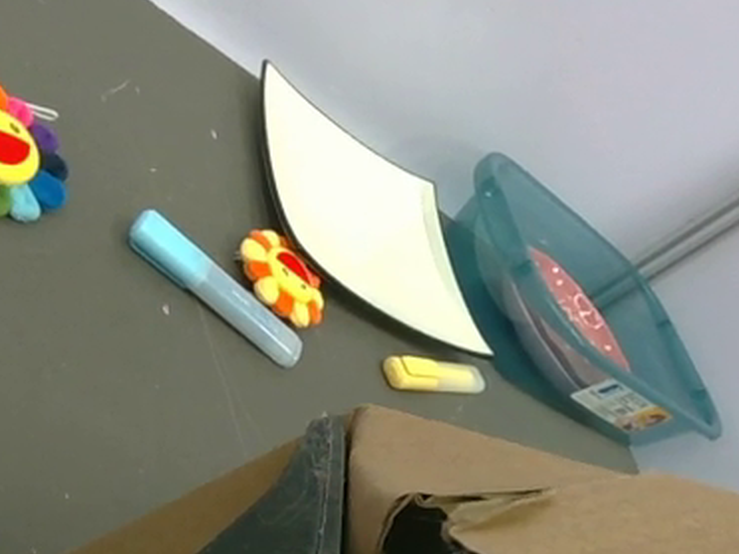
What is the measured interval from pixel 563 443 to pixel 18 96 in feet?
1.69

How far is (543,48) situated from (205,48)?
0.31 metres

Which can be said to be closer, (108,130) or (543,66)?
(108,130)

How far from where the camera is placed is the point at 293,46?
0.68 meters

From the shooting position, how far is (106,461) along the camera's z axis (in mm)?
318

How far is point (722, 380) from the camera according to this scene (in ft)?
2.79

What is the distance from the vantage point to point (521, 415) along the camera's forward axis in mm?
658

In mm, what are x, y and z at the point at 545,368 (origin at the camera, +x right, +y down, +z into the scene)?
(153, 81, 679)

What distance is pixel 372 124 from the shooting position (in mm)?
751

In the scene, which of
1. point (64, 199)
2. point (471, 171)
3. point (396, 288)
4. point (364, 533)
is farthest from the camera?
point (471, 171)

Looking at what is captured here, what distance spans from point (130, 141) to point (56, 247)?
4.63 inches

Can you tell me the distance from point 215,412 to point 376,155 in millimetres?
379

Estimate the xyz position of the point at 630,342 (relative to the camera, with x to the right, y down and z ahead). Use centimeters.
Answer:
(31.1, 7.9, 93.1)

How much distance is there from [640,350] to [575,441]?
9.79 inches

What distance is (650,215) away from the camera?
915 mm

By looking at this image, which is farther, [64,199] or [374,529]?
[64,199]

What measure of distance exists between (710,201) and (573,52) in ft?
0.98

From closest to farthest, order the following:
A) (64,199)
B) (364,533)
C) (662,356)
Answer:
(364,533) < (64,199) < (662,356)

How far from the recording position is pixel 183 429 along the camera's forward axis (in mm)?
361

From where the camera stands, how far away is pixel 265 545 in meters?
0.09

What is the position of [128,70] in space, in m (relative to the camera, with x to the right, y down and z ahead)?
(-0.158, -0.134, 0.513)

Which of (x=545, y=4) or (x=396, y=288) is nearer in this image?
(x=396, y=288)

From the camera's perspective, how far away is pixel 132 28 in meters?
0.55
